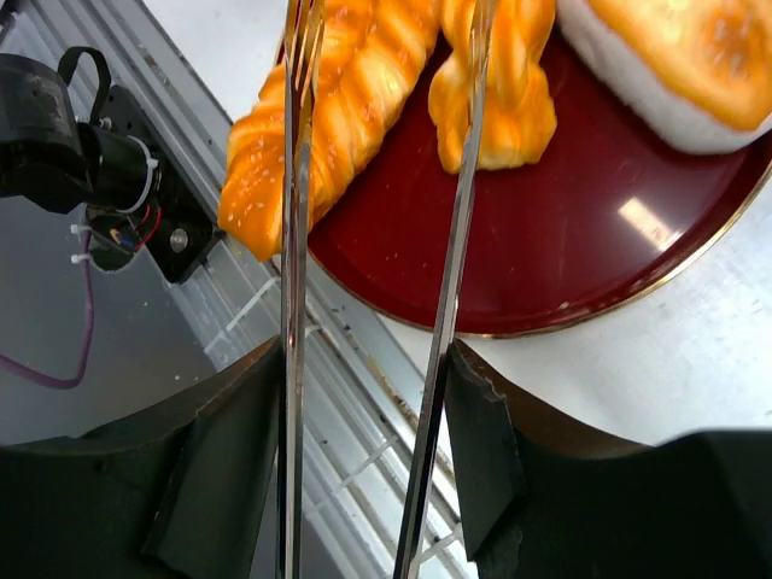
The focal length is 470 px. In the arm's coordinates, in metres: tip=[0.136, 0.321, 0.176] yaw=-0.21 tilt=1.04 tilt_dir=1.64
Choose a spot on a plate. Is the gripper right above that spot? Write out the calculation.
Plate: at (577, 232)
Where the gripper would land: (485, 346)
Gap right in the image ≈ 0.055 m
Gap up in the image ≈ 0.065 m
Image right, in the arm's axes = (cos(yaw), sin(yaw)) = (cos(-0.21), sin(-0.21)) = (0.978, -0.208)
Image up, in the arm's axes = (-sin(yaw), cos(yaw)) = (0.208, 0.978)
Move = gap right · image right + gap up · image up = 0.055 · (0.978, -0.208) + 0.065 · (0.208, 0.978) = (0.067, 0.052) m
Goal = tip + move = (0.136, 0.321) + (0.067, 0.052) = (0.203, 0.373) m
Distance to move = √(0.067² + 0.052²) = 0.085 m
Lined up (within 0.02 m)? 0.085 ≥ 0.02, so no
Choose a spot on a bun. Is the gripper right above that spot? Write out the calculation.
Bun: at (688, 63)
Where the gripper would land: (485, 346)
Gap right in the image ≈ 0.105 m
Gap up in the image ≈ 0.127 m
Image right, in the arm's axes = (cos(yaw), sin(yaw)) = (cos(-0.21), sin(-0.21)) = (0.978, -0.208)
Image up, in the arm's axes = (-sin(yaw), cos(yaw)) = (0.208, 0.978)
Move = gap right · image right + gap up · image up = 0.105 · (0.978, -0.208) + 0.127 · (0.208, 0.978) = (0.129, 0.102) m
Goal = tip + move = (0.136, 0.321) + (0.129, 0.102) = (0.265, 0.423) m
Distance to move = √(0.129² + 0.102²) = 0.164 m
Lined up (within 0.02 m)? 0.164 ≥ 0.02, so no
